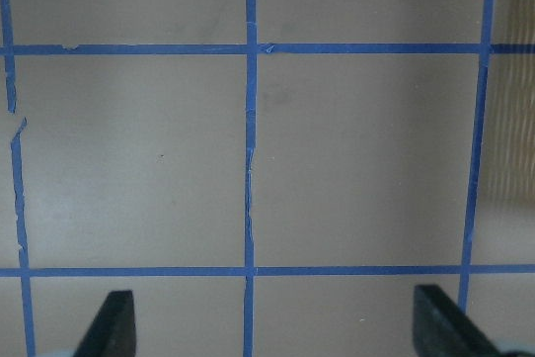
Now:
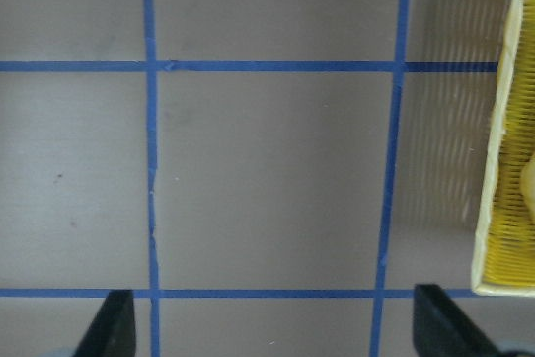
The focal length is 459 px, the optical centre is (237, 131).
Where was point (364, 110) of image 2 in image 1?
[452, 89]
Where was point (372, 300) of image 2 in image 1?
[459, 276]
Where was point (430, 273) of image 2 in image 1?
[516, 249]
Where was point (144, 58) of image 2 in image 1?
[245, 41]
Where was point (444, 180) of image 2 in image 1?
[528, 157]
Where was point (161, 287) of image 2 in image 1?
[256, 265]
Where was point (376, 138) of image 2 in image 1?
[463, 117]
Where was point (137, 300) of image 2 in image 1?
[231, 278]
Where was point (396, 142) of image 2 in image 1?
[482, 121]
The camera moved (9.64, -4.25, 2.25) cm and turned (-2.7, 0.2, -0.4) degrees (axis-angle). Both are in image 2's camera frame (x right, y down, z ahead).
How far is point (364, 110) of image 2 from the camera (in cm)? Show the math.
Match in image 1: (452, 89)
Lens distortion: small
With the camera's turn undone = (452, 89) rotated by (2.7, -0.2, 0.4) degrees = (452, 69)
Shift in x = 452 − 364 = 88 px
Pixels from centre = 452 − 237 = 215 px
Depth = (focal length × move right − pixels from centre × move ahead) ÷ shift = (459 × 9.64 − 215 × 2.25) ÷ 88 = (4424.76 − 483.75) ÷ 88 = 3941.01 ÷ 88 = 44.8 cm
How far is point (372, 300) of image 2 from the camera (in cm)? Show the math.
Match in image 1: (459, 276)
Lens distortion: small
With the camera's turn undone = (459, 276) rotated by (2.7, -0.2, 0.4) degrees = (453, 254)
Shift in x = 453 − 372 = 81 px
Pixels from centre = 453 − 237 = 216 px
Depth = (focal length × move right − pixels from centre × move ahead) ÷ shift = (459 × 9.64 − 216 × 2.25) ÷ 81 = (4424.76 − 486) ÷ 81 = 3938.76 ÷ 81 = 48.6 cm
